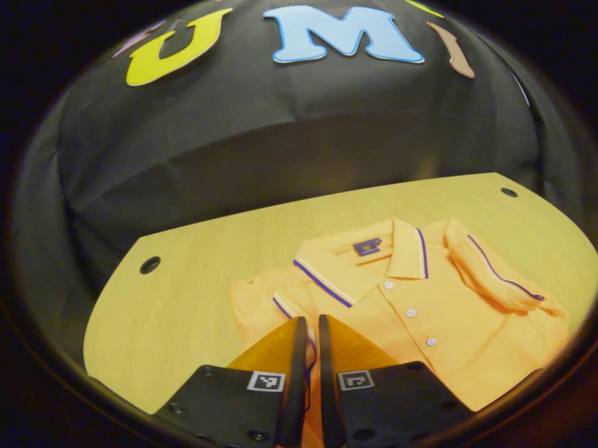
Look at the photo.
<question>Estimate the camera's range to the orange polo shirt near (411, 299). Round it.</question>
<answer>16 cm</answer>
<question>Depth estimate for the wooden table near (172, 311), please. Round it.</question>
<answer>20 cm</answer>
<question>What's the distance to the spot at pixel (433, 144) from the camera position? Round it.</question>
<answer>38 cm</answer>
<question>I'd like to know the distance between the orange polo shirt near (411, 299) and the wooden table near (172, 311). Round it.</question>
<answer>28 cm</answer>
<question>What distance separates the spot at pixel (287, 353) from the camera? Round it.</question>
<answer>8 cm</answer>
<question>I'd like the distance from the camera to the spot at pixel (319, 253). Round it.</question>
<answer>23 cm</answer>
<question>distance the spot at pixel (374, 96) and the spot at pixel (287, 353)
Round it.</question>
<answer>47 cm</answer>
